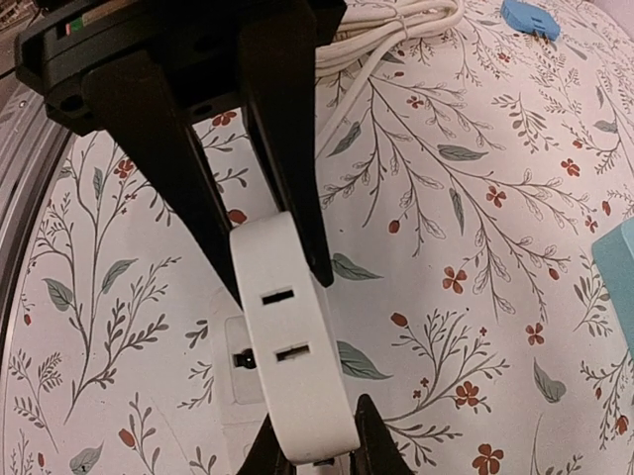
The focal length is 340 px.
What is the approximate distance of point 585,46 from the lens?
276 mm

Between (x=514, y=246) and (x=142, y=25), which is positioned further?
(x=514, y=246)

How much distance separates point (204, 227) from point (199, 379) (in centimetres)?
9.6

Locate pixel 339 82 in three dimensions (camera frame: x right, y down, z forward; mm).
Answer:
(15, -111, 227)

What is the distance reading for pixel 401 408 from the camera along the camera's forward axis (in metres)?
0.136

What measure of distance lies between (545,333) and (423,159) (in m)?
0.123

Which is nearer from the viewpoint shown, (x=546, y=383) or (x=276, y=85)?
(x=276, y=85)

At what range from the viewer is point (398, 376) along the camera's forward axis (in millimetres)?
142

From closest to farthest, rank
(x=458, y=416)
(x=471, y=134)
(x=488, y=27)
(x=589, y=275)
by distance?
(x=458, y=416) < (x=589, y=275) < (x=471, y=134) < (x=488, y=27)

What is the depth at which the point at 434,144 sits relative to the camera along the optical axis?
200 mm

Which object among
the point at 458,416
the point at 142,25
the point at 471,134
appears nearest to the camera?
the point at 142,25

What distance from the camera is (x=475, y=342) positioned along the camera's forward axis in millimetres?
147

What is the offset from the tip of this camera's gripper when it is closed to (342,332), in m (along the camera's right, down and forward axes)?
(0.010, -0.008, 0.059)

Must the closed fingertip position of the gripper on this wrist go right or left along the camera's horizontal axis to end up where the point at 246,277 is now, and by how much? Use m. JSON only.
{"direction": "left", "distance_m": 0.017}

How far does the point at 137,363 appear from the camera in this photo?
0.146m

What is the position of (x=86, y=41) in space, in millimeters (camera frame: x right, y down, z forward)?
(-57, -48, 60)

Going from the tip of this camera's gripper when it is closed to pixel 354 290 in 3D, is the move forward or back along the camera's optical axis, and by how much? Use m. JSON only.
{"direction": "forward", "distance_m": 0.068}

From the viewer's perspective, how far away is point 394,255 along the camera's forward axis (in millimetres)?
168

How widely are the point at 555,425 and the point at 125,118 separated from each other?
21.5 centimetres

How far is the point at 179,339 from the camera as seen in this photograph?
0.497 ft

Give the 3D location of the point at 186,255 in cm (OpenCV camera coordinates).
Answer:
(-7.0, 1.1, 17.1)

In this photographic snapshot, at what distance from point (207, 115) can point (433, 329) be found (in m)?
0.138

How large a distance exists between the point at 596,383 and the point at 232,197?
0.769 feet

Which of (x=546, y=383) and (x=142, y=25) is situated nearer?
(x=142, y=25)

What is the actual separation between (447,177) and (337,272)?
0.088m

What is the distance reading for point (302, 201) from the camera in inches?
3.51

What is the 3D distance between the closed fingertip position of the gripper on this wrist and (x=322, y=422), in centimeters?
3.4
